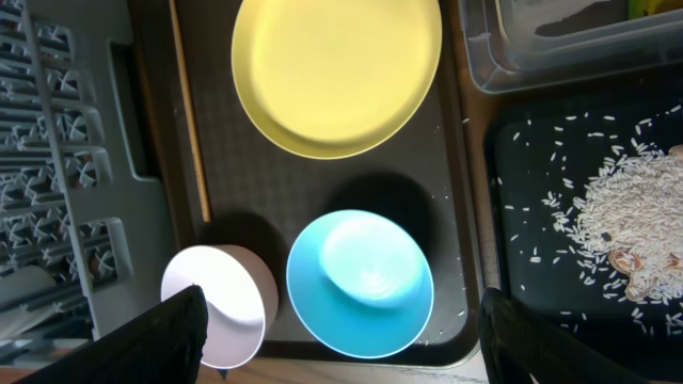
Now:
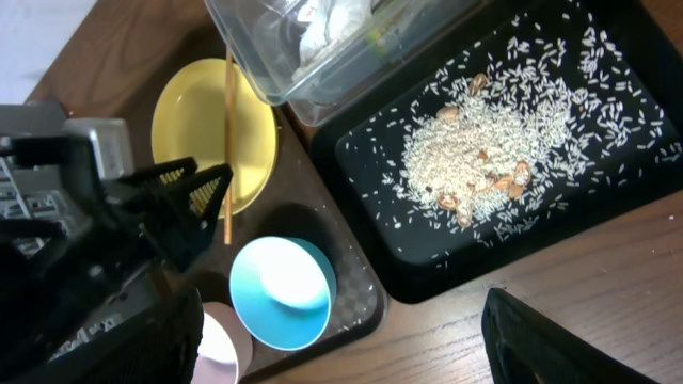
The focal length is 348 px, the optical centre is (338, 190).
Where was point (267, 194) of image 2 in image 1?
[378, 150]
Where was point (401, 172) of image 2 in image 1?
[576, 200]
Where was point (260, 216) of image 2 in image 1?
[349, 173]
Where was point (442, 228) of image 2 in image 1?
[594, 287]
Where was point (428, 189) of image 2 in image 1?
[605, 236]
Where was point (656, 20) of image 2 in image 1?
out of view
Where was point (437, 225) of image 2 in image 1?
[589, 281]
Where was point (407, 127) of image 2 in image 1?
[616, 148]
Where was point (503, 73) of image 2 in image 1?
out of view
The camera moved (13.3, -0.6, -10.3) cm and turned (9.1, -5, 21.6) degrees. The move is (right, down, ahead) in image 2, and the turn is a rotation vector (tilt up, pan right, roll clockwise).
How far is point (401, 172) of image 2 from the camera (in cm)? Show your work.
Same point in image 1: (576, 200)
Lens distortion: small
Corrected for the turn = (576, 200) rotated by (-9.1, 5, -21.6) degrees = (618, 156)
Shift in x = 618 - 401 = 217 px
Pixels from centre = 618 - 338 = 280 px
Depth = (focal length * move right - pixels from centre * move ahead) / shift = (348 * 13.3 - 280 * (-10.3)) / 217 = (4628.4 - (-2884)) / 217 = 7512.4 / 217 = 34.6 cm
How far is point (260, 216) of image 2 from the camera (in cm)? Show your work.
Same point in image 1: (349, 173)
Lens distortion: small
Corrected for the turn = (349, 173) rotated by (-9.1, 5, -21.6) degrees = (382, 219)
Shift in x = 382 - 260 = 122 px
Pixels from centre = 382 - 338 = 44 px
Depth = (focal length * move right - pixels from centre * move ahead) / shift = (348 * 13.3 - 44 * (-10.3)) / 122 = (4628.4 - (-453.2)) / 122 = 5081.6 / 122 = 41.7 cm
